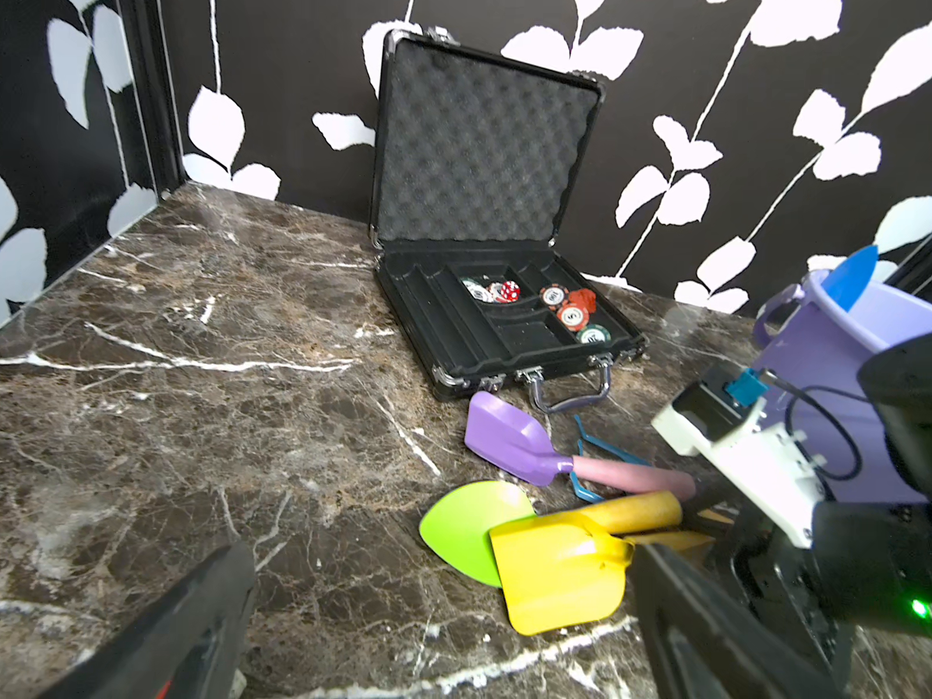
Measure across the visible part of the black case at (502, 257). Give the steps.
Actual size ≈ 33.2 cm
Edge pixels: (467, 49), (523, 382)
Apparent size = sqrt((523 - 467)^2 + (382 - 49)^2) = 338 px
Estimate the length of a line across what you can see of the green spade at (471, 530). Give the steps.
Actual size ≈ 6.6 cm
Edge pixels: (454, 567), (495, 480)
Apparent size = sqrt((495 - 454)^2 + (567 - 480)^2) = 96 px
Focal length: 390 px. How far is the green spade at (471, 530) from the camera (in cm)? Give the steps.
Depth = focal length * actual size / apparent size = 390 * 6.6 / 96 = 26.8 cm
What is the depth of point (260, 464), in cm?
28.6
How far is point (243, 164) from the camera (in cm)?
57.3
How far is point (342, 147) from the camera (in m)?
0.56
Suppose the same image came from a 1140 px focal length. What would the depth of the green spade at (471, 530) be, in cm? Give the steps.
Depth = focal length * actual size / apparent size = 1140 * 6.6 / 96 = 78.4 cm
